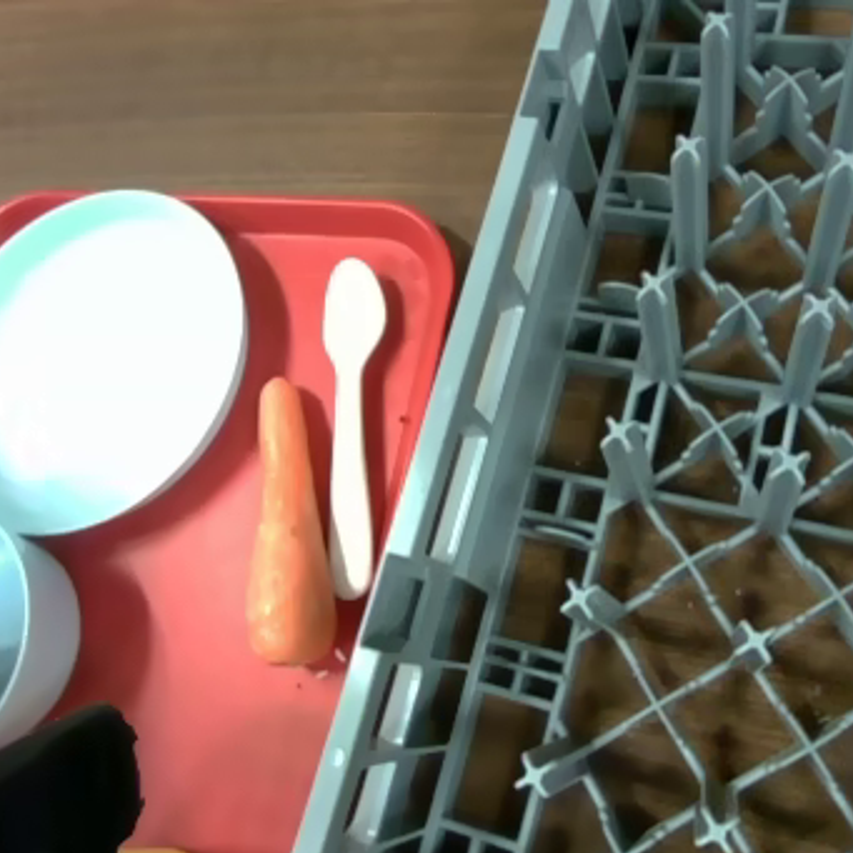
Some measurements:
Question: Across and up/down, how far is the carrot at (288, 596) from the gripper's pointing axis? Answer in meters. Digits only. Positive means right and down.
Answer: (-0.093, 0.117)

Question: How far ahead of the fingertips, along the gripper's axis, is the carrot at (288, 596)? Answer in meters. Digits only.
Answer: 0.197

